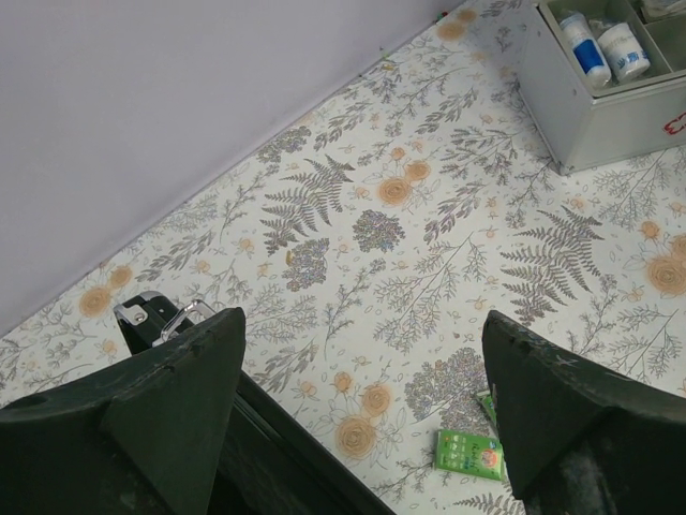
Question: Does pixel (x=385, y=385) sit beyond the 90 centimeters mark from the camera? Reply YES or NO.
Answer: NO.

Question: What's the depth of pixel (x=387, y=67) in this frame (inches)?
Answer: 26.2 inches from the camera.

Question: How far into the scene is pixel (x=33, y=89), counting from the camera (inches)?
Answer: It's roughly 17.0 inches from the lens.

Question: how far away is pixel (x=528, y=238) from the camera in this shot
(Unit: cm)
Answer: I'd say 51.0 centimeters.

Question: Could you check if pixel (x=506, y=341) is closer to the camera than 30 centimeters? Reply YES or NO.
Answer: YES.

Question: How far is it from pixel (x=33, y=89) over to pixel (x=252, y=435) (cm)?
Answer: Just about 38.5 centimeters.

